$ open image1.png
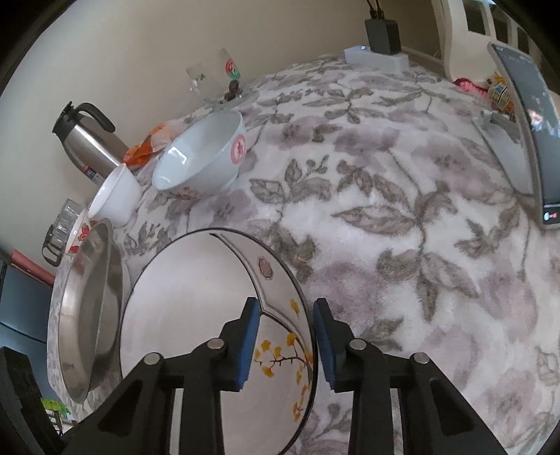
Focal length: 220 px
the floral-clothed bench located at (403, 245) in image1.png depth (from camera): 0.125 metres
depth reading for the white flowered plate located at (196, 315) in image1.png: 0.157 metres
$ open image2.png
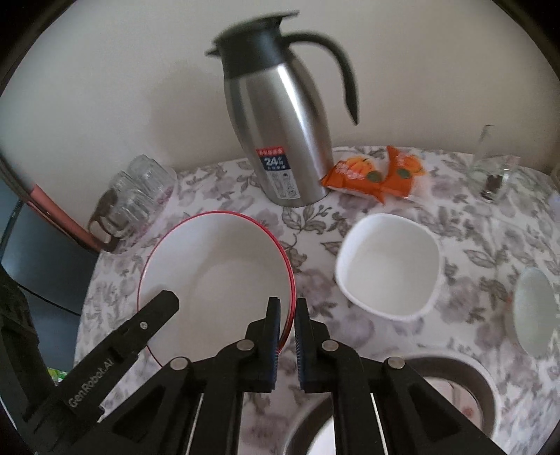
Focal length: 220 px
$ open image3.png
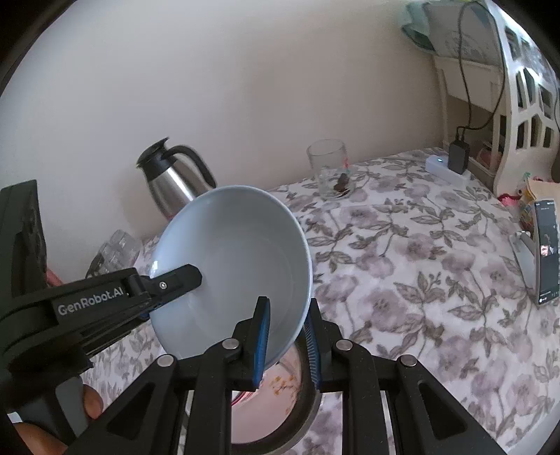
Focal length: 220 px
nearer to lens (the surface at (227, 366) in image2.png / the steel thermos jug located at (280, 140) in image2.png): the surface at (227, 366) in image2.png
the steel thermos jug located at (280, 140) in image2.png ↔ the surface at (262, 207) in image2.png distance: 0.139 metres
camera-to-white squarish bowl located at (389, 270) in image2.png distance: 0.247 metres
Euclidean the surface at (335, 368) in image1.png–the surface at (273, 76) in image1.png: 0.487 metres
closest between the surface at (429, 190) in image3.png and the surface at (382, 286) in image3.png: the surface at (382, 286) in image3.png
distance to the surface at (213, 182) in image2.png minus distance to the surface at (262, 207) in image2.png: 0.078 metres
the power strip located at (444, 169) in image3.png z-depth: 0.363 metres
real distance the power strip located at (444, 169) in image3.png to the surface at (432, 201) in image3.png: 0.101 metres
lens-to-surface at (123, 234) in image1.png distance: 0.279 metres
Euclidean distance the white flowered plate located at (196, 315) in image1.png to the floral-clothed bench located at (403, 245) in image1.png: 0.161 metres
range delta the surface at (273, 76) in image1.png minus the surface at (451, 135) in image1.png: 0.202 metres
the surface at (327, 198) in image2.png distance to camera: 0.328 metres
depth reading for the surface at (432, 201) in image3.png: 0.356 metres
